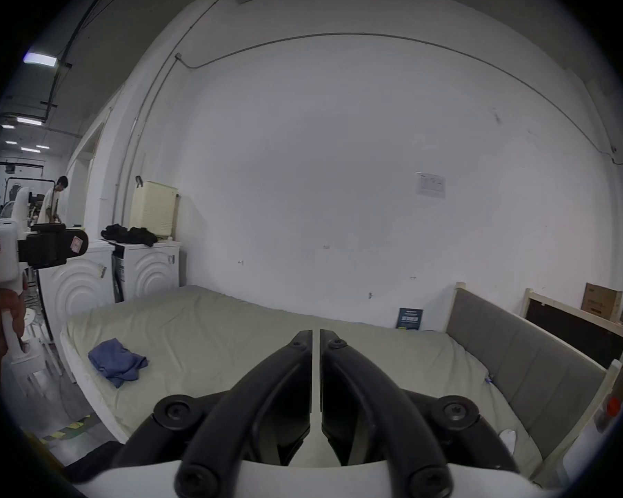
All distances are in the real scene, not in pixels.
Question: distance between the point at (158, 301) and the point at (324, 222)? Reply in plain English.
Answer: Just about 1244 millimeters.

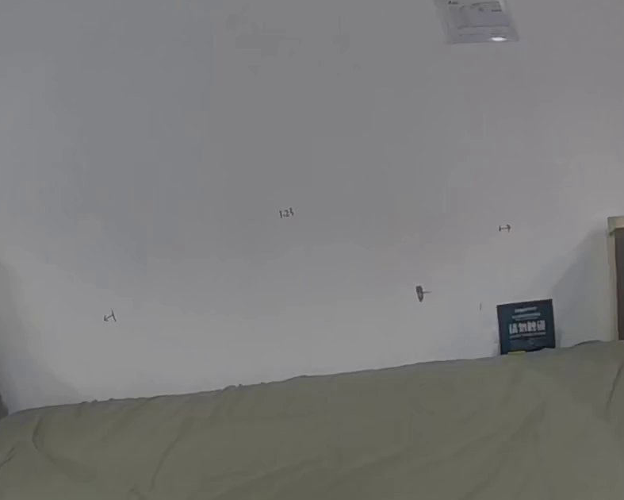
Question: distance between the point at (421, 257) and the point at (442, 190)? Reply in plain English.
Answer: Just about 201 millimeters.

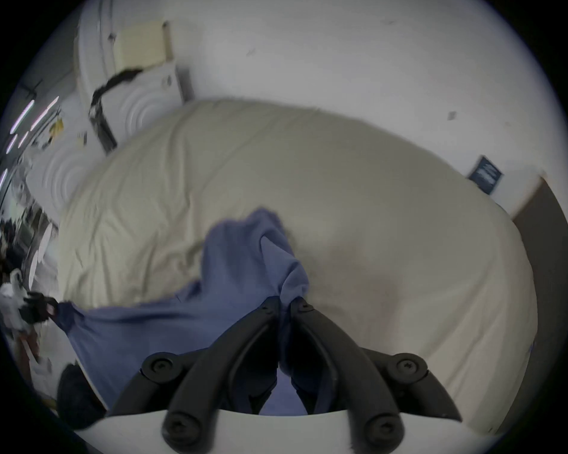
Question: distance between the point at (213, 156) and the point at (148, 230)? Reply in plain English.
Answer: Just about 238 millimeters.

